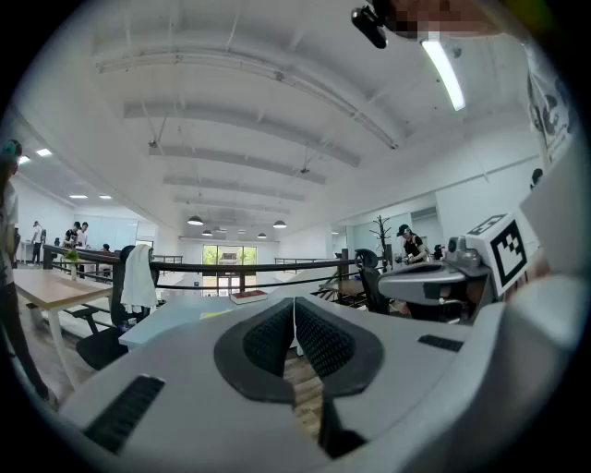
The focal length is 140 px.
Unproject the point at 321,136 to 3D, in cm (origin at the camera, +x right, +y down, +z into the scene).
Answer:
(62.5, -225.3, 281.4)

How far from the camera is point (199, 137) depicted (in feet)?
8.206

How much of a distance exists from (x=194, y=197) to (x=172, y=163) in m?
1.983

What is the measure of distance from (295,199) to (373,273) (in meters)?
5.313

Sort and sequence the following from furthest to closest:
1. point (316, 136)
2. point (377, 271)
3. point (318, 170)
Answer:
point (318, 170) > point (316, 136) > point (377, 271)

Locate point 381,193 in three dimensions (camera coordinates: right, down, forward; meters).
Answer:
(2.327, -1.063, 3.294)

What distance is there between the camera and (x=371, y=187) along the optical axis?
3518 mm

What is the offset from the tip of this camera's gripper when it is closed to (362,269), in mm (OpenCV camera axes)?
(556, 249, 963)

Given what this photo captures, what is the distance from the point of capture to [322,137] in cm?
285.3

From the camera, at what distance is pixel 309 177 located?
453.4 cm

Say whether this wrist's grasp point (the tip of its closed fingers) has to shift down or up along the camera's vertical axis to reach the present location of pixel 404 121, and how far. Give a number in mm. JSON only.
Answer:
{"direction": "up", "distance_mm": 2202}

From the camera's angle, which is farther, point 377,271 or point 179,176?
point 179,176

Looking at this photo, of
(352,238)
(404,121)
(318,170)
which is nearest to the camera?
(404,121)

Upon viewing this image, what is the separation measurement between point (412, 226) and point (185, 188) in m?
8.034

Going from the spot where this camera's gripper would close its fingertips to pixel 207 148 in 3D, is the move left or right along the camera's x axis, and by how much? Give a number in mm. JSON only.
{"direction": "left", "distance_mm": 2289}

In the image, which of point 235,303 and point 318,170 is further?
point 318,170

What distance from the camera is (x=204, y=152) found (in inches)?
118.36

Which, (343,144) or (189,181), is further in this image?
(189,181)

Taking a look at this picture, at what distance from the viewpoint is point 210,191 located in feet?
15.411

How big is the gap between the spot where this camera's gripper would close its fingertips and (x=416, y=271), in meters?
0.175

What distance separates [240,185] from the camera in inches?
190.54

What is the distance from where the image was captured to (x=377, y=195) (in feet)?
11.170

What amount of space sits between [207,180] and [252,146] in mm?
2282

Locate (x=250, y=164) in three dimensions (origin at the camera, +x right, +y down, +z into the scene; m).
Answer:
(-1.265, -1.960, 3.652)

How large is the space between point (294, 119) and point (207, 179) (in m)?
3.589

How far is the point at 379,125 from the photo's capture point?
2.001 m

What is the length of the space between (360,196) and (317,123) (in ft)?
7.823
